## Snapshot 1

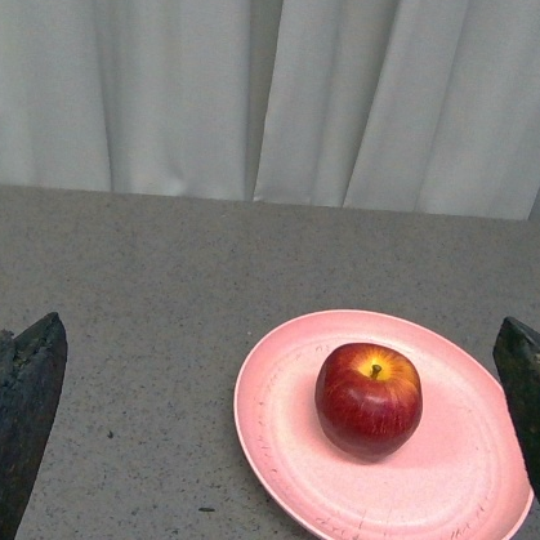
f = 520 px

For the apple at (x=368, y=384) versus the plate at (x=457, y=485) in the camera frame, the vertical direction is up.
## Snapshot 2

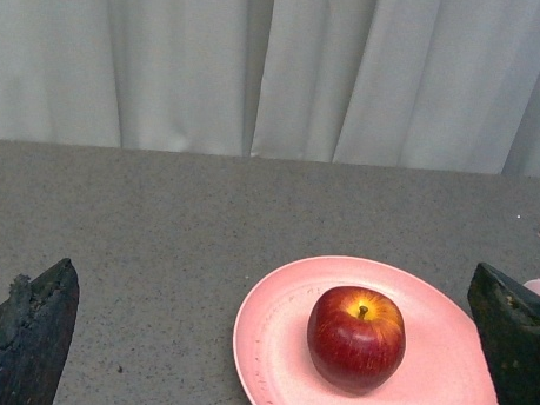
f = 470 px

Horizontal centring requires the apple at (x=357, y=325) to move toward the left.
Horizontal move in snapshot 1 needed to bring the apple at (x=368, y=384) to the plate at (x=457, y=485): right.
